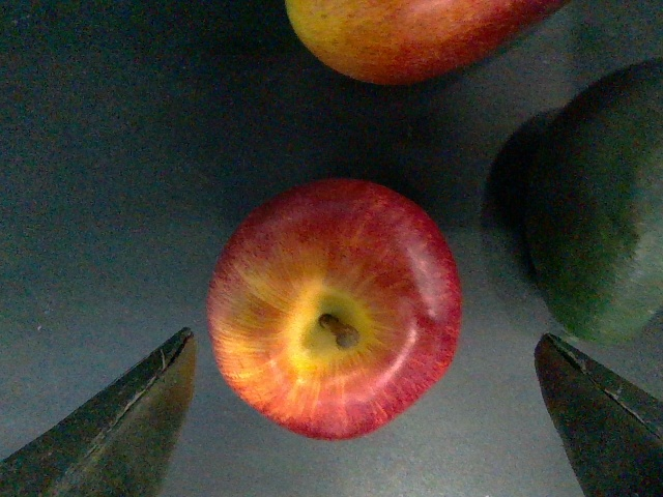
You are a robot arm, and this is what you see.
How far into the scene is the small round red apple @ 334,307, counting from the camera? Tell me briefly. Depth: 10.8 cm.
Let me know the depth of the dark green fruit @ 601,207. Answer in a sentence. It's about 12.4 cm away.
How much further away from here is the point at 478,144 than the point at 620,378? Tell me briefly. Just about 8.9 cm.
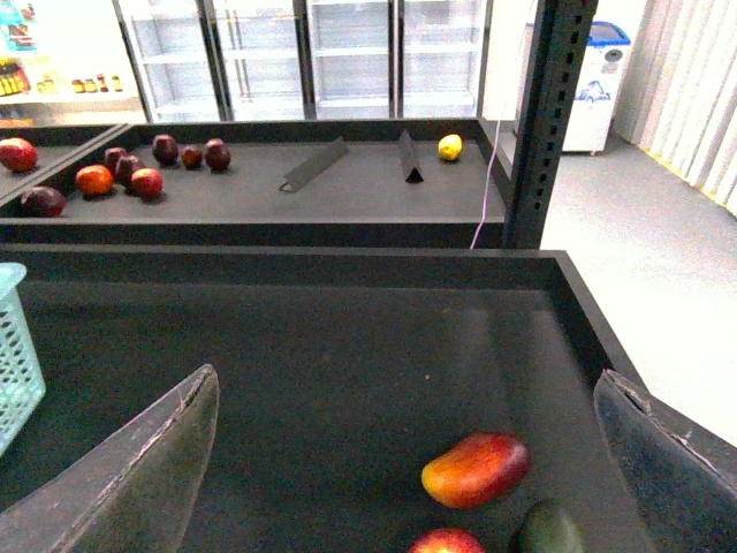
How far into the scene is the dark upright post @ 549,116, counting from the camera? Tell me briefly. Depth: 68.2 cm.
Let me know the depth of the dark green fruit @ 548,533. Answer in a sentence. It's about 41.3 cm away.
